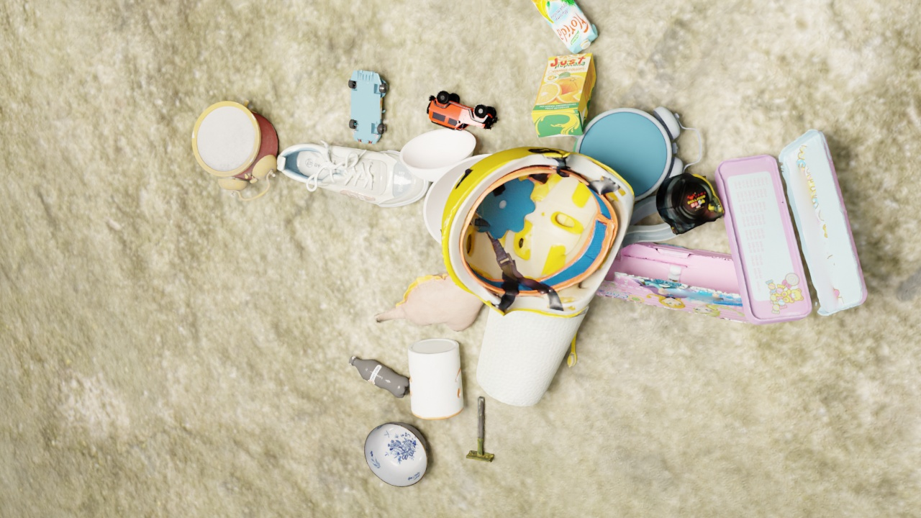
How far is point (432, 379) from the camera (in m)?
0.988
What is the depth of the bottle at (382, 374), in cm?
109.0
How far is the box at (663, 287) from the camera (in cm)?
87.2
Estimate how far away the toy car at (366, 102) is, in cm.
100.0
